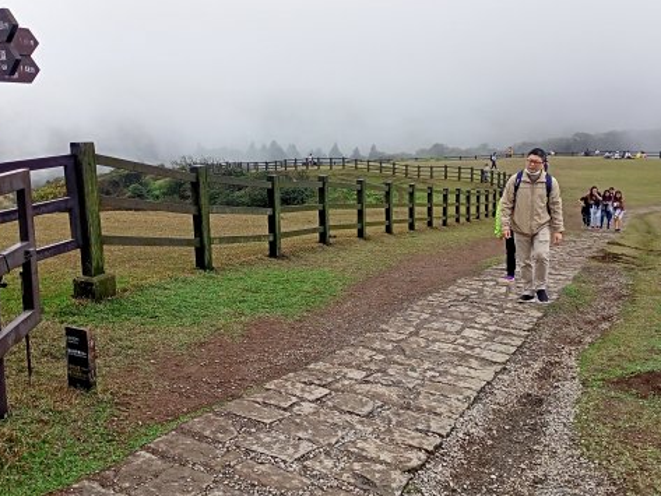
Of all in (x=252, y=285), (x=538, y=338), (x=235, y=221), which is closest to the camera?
(x=538, y=338)

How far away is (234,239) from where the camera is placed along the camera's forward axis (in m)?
9.11

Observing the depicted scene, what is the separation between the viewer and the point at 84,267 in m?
6.20

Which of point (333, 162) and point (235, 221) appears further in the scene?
point (333, 162)

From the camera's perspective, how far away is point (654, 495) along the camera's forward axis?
3255mm

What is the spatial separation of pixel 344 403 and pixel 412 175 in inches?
1682

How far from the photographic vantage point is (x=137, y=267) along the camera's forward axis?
854 cm

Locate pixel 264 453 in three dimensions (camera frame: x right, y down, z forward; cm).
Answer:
(-38, 118, 351)

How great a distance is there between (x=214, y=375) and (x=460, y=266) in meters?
6.72

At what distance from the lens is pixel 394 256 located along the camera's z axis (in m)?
11.4

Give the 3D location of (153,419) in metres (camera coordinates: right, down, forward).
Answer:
(-1.12, 1.09, 3.83)

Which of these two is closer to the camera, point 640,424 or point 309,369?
point 640,424

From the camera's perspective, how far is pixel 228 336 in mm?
5657

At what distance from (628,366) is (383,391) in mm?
2179

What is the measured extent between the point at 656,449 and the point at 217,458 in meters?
2.60

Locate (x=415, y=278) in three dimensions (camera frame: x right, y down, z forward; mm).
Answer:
(1279, 461, 9218)

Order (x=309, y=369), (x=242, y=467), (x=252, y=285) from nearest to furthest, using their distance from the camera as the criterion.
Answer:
(x=242, y=467) < (x=309, y=369) < (x=252, y=285)

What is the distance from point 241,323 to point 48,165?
7.83 ft

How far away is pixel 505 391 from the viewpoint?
4.73 m

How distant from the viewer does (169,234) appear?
13889mm

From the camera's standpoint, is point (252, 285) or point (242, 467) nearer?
point (242, 467)

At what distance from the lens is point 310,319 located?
6556 millimetres

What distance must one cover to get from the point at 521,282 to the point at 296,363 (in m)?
4.53
